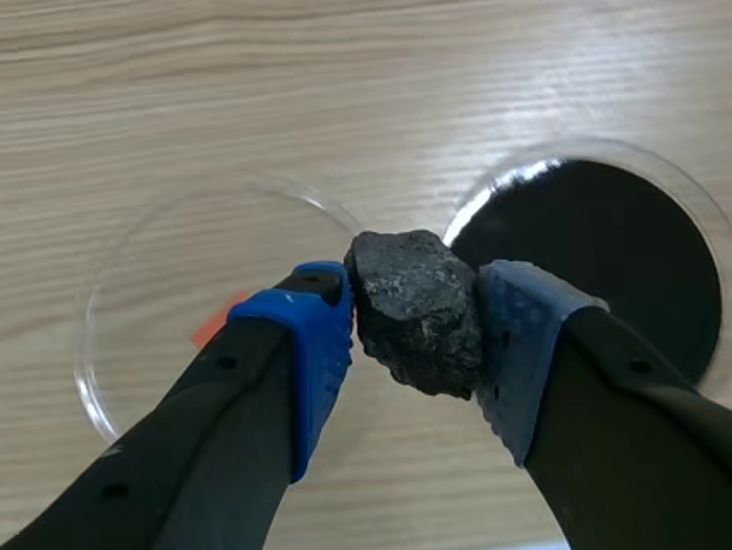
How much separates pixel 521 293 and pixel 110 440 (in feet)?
0.409

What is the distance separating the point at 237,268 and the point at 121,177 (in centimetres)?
4.8

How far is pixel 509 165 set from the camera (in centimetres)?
21.2

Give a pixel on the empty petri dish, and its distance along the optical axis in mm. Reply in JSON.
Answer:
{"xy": [153, 277], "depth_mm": 200}

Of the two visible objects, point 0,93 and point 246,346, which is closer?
point 246,346

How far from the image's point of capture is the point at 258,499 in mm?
107

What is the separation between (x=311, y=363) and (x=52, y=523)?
0.180 ft

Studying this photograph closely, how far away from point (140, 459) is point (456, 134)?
0.522ft

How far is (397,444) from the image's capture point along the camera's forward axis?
7.43 inches

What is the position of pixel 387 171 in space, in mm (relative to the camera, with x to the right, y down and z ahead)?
(7, -32, 210)

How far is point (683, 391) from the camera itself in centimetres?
9.5

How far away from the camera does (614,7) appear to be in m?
0.228

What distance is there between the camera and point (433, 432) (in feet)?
0.623

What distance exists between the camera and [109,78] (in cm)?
21.9

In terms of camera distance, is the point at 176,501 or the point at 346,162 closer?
the point at 176,501

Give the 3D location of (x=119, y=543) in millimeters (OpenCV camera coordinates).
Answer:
(-26, 28, 69)

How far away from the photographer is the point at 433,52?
22.2cm

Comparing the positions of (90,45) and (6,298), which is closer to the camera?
(6,298)

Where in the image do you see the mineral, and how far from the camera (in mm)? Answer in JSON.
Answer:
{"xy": [413, 306], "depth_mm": 138}
